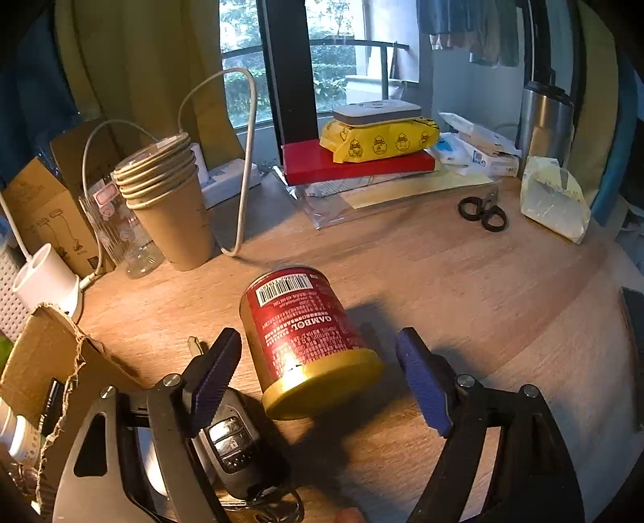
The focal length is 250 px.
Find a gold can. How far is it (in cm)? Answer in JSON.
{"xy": [312, 360], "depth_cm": 8.8}
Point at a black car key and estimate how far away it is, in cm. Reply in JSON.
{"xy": [249, 465], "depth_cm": 8.6}
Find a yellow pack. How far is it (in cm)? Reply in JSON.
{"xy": [403, 136], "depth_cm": 24.0}
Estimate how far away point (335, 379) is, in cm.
9.0
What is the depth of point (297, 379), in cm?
8.4
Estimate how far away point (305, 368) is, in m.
0.09
